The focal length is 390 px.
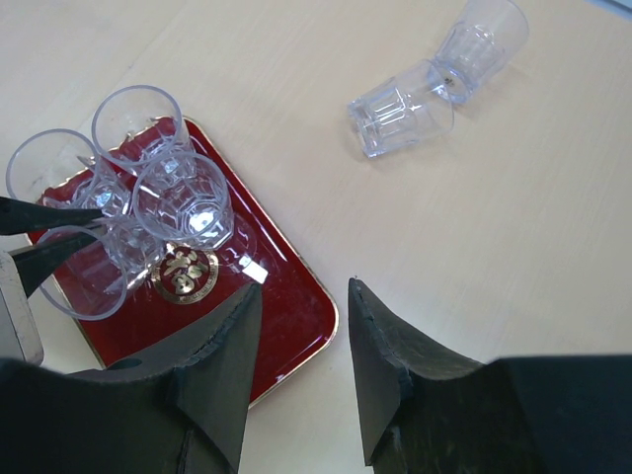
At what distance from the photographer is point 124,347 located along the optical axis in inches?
12.01

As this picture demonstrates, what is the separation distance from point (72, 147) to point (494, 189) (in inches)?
14.15

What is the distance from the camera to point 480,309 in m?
0.32

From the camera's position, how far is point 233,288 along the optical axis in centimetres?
31.7

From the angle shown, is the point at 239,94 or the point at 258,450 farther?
the point at 239,94

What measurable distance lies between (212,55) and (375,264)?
25.2 cm

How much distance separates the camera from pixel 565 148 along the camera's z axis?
0.35m

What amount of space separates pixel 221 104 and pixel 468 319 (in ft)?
0.94

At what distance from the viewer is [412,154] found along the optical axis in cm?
35.0

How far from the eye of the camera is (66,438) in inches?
1.57

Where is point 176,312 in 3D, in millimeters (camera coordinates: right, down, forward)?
(-114, 58, 312)

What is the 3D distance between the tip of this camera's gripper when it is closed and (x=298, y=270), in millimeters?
165

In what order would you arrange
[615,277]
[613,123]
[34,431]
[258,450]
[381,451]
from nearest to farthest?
[34,431], [381,451], [258,450], [615,277], [613,123]

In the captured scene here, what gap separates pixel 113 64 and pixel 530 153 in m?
0.40

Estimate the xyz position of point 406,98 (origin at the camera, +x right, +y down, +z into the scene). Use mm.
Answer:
(71, -113, 311)

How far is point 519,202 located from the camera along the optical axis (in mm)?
340

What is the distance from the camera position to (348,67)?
1.217ft

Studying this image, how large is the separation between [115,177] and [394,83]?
0.24 meters

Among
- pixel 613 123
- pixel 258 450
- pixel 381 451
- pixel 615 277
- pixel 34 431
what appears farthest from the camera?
pixel 613 123

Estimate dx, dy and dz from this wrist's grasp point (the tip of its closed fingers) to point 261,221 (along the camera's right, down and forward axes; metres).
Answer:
(-0.042, -0.034, 0.178)

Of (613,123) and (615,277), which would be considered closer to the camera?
(615,277)

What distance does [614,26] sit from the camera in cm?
38.6

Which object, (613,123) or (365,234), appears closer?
(365,234)

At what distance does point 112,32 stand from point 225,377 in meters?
0.42

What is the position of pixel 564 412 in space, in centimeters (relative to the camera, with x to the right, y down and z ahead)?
(2.0, 1.4, 3.1)

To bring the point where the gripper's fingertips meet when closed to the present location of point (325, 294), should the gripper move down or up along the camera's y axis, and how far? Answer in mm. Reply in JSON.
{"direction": "down", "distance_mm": 23}

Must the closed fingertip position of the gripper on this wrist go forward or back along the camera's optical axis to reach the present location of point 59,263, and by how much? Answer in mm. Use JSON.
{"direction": "forward", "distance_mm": 62}
